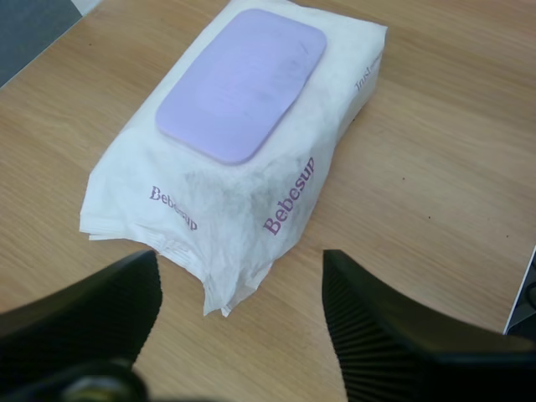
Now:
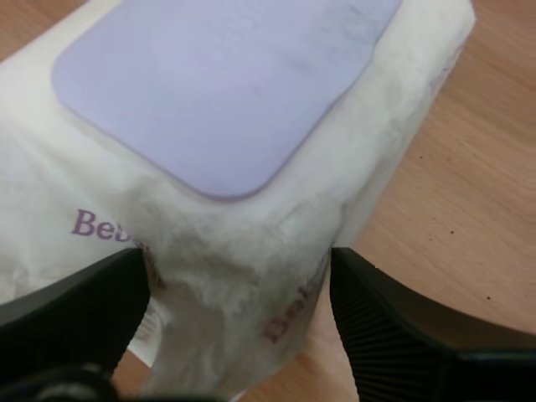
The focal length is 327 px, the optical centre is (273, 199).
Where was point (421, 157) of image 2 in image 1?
[381, 132]
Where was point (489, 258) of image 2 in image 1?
[430, 192]
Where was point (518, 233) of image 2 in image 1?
[454, 173]
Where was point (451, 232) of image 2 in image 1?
[403, 178]
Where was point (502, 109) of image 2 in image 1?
[445, 86]
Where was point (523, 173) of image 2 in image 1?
[460, 131]
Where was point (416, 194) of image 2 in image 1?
[377, 157]
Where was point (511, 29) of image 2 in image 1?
[456, 22]
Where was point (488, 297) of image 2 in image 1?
[429, 217]
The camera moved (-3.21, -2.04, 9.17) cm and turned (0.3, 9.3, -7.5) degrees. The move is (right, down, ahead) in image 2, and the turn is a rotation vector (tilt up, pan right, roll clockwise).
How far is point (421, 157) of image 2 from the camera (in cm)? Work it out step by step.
Match in image 1: (381, 132)
Lens distortion: small
Without the rotation = (381, 132) rotated by (-0.3, -9.3, 7.5) degrees = (332, 147)
Parallax in x = 332 - 421 = -89 px
Pixels from centre = 332 - 273 = 59 px
Depth = (focal length * move right - pixels from centre * move ahead) / parallax = (327 * (-3.21) - 59 * 9.17) / (-89) = (-1049.67 - 541.03) / (-89) = -1590.7 / (-89) = 17.9 cm
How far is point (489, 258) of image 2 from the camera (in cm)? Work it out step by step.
Match in image 1: (430, 192)
Lens distortion: small
Without the rotation = (430, 192) rotated by (-0.3, -9.3, 7.5) degrees = (369, 210)
Parallax in x = 369 - 489 = -120 px
Pixels from centre = 369 - 273 = 96 px
Depth = (focal length * move right - pixels from centre * move ahead) / parallax = (327 * (-3.21) - 96 * 9.17) / (-120) = (-1049.67 - 880.32) / (-120) = -1929.99 / (-120) = 16.1 cm
